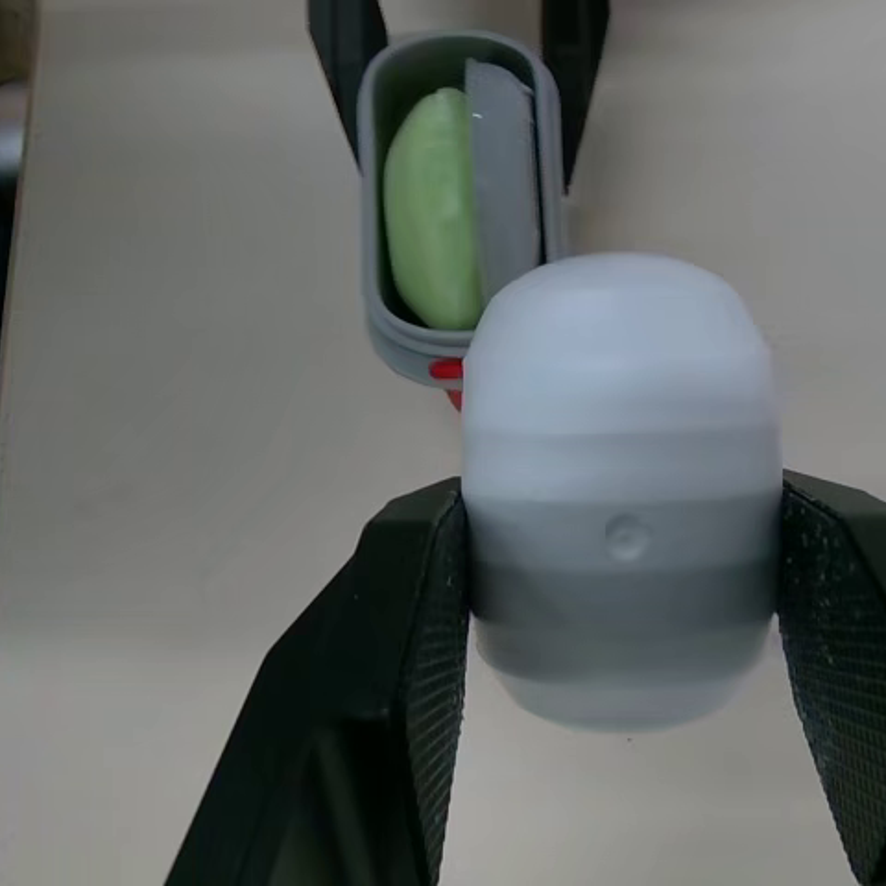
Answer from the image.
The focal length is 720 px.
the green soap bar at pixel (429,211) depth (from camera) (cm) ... 14.7
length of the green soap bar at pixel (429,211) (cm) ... 4.9
